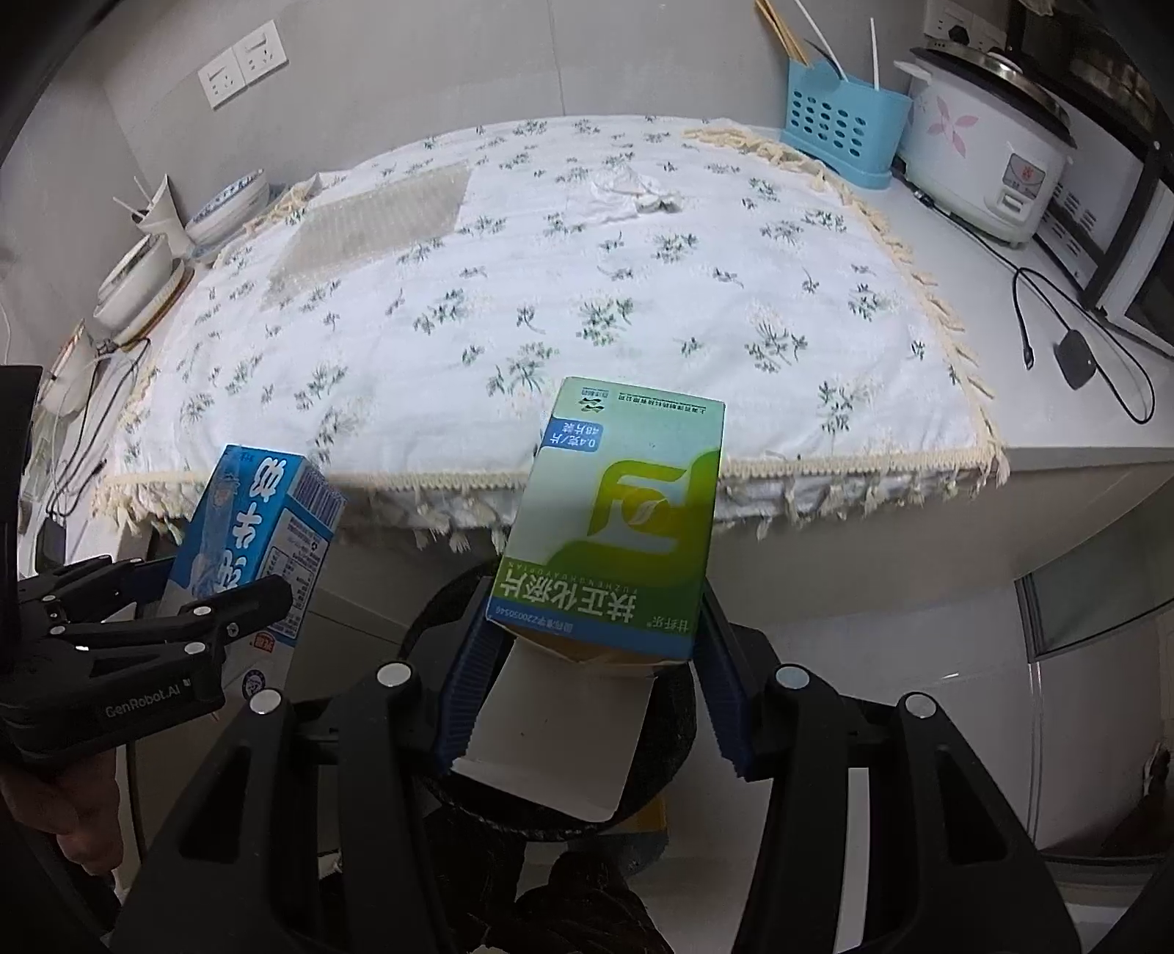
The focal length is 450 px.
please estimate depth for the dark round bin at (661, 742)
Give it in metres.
0.377 m
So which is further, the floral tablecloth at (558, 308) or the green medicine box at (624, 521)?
the floral tablecloth
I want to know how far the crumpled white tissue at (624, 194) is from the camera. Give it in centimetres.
33.5 cm
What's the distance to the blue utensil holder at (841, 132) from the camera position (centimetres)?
36.0 cm
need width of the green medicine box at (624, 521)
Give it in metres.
0.048 m
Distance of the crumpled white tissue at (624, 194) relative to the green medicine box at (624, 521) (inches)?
13.5 in
